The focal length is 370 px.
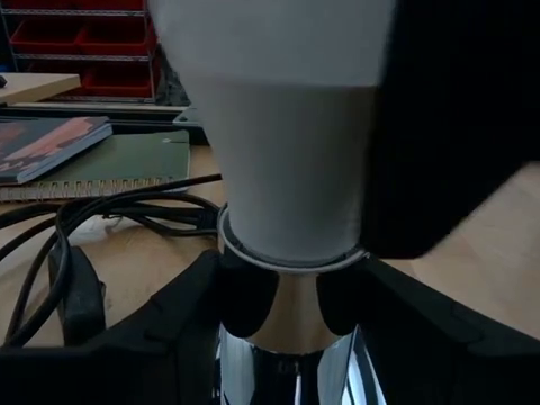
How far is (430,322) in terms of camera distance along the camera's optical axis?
0.067m

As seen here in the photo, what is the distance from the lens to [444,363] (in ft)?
0.208

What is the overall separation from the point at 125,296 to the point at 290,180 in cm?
14.4

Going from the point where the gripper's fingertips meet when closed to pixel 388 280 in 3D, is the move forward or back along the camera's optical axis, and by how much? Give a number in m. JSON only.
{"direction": "back", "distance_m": 0.024}

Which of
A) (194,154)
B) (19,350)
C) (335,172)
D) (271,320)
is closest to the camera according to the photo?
(19,350)

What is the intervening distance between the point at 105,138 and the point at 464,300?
12.24 inches

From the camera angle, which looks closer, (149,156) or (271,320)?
(271,320)

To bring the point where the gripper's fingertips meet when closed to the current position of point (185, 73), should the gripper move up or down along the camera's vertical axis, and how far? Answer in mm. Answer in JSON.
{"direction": "up", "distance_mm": 39}

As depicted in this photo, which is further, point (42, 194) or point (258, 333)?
point (42, 194)

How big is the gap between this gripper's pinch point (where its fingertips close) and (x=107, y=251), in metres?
0.138

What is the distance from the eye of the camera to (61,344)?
0.483 ft

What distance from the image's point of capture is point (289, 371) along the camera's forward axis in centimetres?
8.9

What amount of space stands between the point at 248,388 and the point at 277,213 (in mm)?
56

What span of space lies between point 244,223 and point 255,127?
0.99 inches

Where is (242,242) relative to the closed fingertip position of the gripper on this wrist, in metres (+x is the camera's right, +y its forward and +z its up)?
(-0.012, -0.031, 0.011)

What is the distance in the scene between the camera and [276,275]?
0.248 feet

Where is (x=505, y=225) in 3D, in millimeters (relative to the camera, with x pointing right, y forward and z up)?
(162, 256, -16)

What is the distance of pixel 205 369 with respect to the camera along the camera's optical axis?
3.02 inches

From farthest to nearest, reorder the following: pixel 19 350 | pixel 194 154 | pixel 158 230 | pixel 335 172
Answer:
pixel 194 154 → pixel 158 230 → pixel 335 172 → pixel 19 350

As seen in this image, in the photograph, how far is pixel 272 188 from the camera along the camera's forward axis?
0.063m

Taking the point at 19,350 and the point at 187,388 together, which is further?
the point at 187,388

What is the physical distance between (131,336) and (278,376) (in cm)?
4.5

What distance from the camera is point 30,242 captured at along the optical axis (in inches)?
8.18

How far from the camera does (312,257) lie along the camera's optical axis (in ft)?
0.248

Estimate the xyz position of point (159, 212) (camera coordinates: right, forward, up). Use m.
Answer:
(-0.072, 0.233, -0.006)

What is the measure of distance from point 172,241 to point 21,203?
0.124 m

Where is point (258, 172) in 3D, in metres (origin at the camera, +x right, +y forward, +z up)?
(-0.002, 0.062, 0.005)
